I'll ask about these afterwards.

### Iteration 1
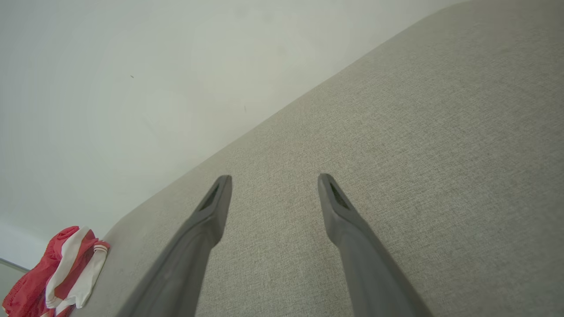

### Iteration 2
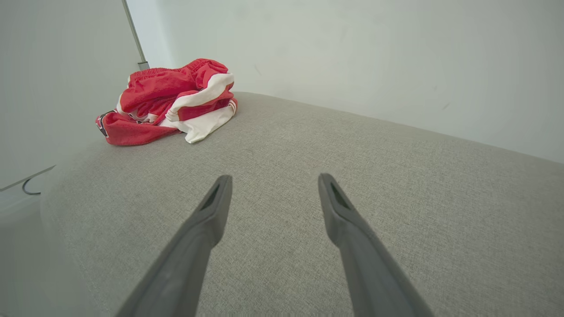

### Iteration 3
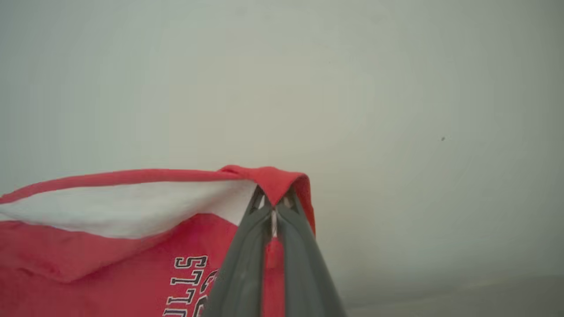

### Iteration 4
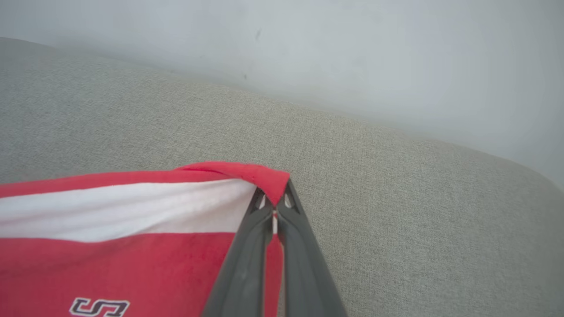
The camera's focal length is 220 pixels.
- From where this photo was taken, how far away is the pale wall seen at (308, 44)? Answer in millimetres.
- About 360 millimetres.
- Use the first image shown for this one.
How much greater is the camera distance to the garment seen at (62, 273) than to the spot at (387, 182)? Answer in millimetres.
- About 178 millimetres.
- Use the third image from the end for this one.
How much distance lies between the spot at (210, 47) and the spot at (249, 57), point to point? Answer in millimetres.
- About 209 millimetres.
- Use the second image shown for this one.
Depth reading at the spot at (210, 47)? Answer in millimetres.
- About 847 millimetres.
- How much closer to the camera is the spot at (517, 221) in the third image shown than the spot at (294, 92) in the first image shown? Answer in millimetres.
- 207 millimetres.
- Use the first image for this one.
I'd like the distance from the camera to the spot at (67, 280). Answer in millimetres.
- About 371 millimetres.
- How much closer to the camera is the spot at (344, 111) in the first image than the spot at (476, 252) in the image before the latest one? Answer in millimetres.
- 143 millimetres.
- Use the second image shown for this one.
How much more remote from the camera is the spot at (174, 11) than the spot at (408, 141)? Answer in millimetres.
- About 558 millimetres.
